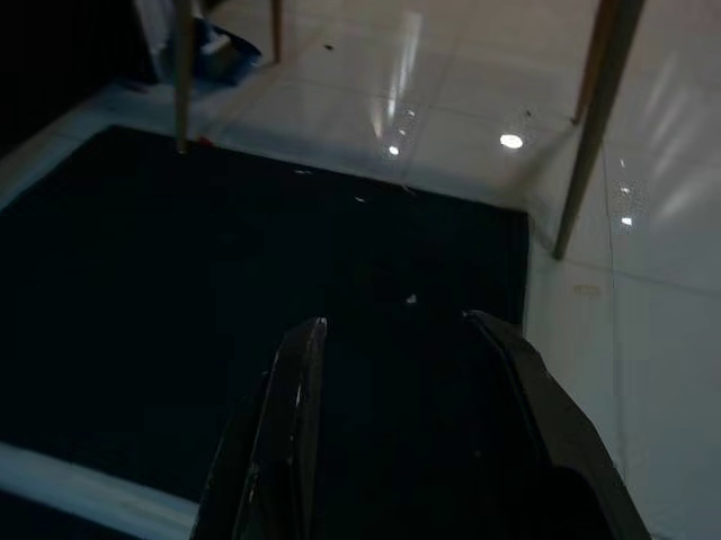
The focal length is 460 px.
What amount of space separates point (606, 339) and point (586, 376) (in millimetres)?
112

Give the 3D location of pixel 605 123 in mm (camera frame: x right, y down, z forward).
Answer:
(485, -277, 908)

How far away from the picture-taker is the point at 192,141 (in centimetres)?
138.7

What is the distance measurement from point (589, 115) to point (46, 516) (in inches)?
46.89

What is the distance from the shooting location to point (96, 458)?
0.787 meters

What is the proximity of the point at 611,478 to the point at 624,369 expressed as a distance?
1003 mm

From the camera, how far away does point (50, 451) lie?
31.24 inches

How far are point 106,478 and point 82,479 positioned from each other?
38 millimetres

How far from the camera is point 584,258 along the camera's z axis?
1.116 m

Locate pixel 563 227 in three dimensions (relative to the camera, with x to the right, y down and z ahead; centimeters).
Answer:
(47.2, -8.3, 106.8)

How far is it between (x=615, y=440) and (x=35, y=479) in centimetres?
100.6

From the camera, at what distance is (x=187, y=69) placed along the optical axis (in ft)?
3.910

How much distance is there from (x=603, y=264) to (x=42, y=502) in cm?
121.6

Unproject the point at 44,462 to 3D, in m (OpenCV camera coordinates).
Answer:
(-0.538, 0.341, 0.783)

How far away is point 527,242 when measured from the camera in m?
1.149

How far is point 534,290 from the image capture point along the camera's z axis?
1043 millimetres

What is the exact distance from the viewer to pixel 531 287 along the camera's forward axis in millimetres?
1051

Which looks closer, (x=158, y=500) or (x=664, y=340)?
(x=158, y=500)

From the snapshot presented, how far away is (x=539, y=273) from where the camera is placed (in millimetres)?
1078
